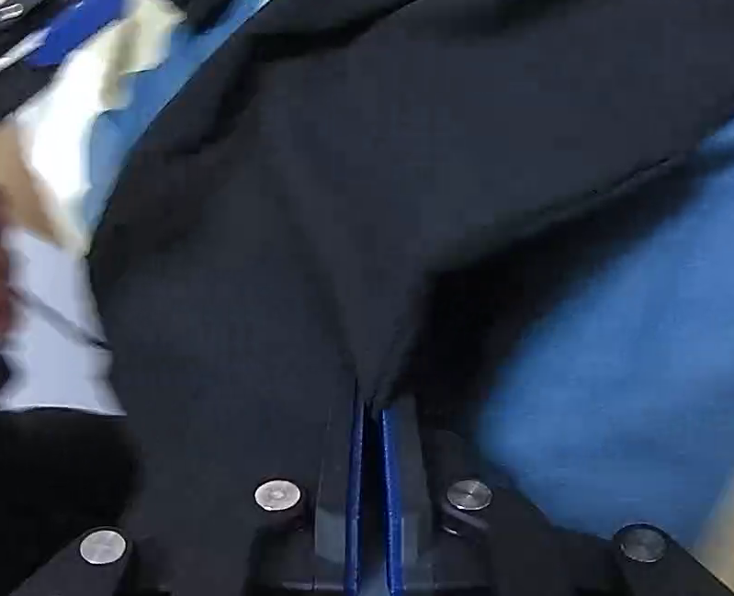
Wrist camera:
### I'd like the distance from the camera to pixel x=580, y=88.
12.3 centimeters

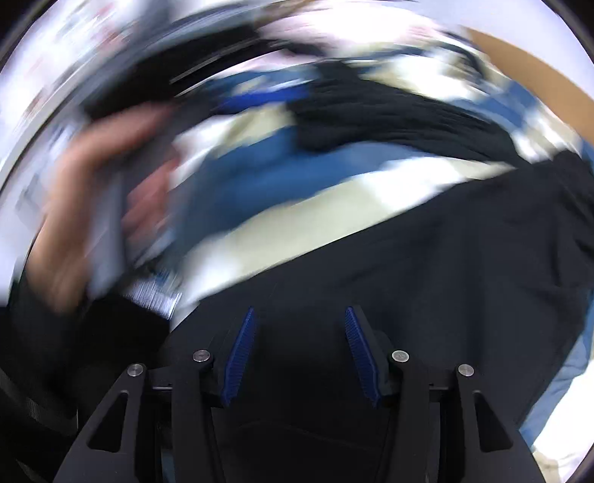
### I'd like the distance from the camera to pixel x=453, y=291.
15.6 centimeters

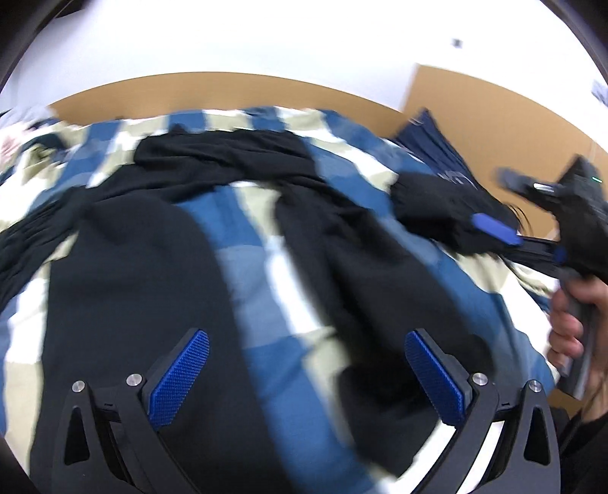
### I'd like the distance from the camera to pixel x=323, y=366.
18.1 centimeters

